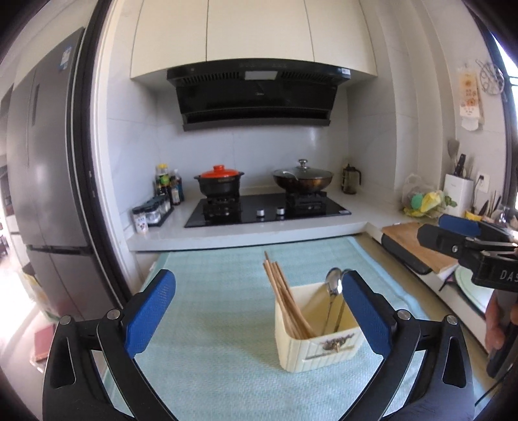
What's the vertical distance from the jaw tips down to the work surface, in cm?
30.9 cm
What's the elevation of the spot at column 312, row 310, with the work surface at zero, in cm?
6.1 cm
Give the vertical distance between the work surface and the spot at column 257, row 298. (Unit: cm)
0.0 cm
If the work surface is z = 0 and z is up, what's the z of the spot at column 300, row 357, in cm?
7.4 cm
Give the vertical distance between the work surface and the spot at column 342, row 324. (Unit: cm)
5.2 cm
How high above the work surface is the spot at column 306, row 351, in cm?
9.3 cm
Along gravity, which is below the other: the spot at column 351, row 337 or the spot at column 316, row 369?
The spot at column 316, row 369
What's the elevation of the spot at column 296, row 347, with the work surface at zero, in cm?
11.0 cm
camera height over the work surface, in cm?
38.9 cm
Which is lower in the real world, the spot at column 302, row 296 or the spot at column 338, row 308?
The spot at column 338, row 308
